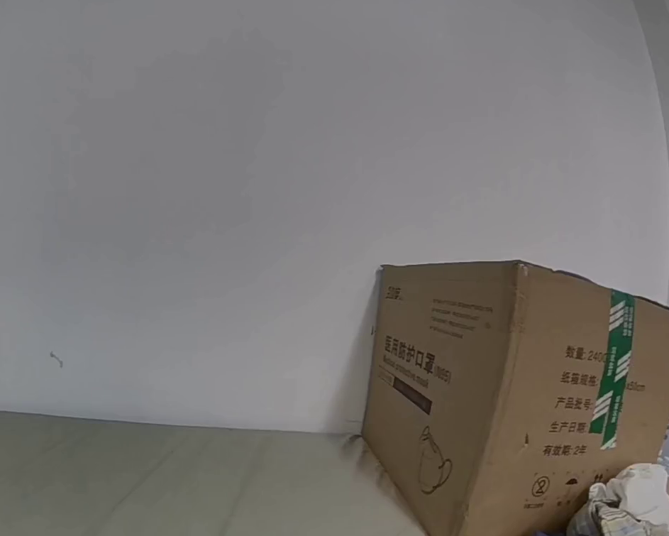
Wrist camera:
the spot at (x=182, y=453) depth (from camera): 827 mm
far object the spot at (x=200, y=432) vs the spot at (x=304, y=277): the spot at (x=304, y=277)
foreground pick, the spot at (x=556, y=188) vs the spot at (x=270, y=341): the spot at (x=270, y=341)
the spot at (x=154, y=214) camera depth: 1046 mm
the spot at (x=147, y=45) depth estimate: 1054 mm
